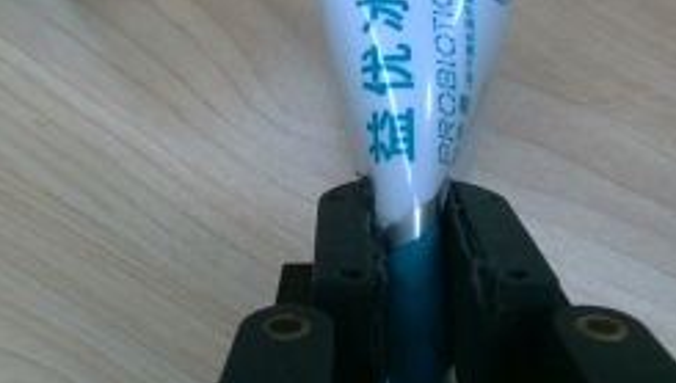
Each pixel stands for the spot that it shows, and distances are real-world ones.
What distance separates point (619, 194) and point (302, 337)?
4.05 inches

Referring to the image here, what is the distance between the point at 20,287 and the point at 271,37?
0.087 m

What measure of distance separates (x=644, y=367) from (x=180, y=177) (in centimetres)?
11.3

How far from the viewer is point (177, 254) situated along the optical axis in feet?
0.478

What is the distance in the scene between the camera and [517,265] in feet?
0.253

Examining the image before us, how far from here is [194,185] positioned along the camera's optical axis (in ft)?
0.484

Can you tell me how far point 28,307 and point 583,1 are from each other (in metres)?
0.155

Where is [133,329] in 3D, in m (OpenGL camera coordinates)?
(-0.048, -0.033, -0.144)

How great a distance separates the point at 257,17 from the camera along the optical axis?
153 mm

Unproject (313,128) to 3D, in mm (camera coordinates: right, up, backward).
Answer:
(-6, 16, -148)

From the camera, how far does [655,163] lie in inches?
5.57

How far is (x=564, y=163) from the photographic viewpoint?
0.143 meters

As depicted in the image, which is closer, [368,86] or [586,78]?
[368,86]

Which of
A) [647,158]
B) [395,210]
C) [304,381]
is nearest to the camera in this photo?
[304,381]

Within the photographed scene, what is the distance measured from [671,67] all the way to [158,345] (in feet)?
0.463

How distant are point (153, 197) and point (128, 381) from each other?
44mm

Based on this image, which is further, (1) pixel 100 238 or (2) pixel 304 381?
(1) pixel 100 238

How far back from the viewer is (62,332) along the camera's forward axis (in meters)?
0.145

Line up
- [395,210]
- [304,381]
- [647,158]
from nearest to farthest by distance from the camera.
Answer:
[304,381] → [395,210] → [647,158]

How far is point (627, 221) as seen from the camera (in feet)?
0.460

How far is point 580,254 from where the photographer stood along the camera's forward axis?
0.140 metres

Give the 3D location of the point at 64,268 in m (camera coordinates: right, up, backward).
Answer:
(-0.066, -0.019, -0.147)
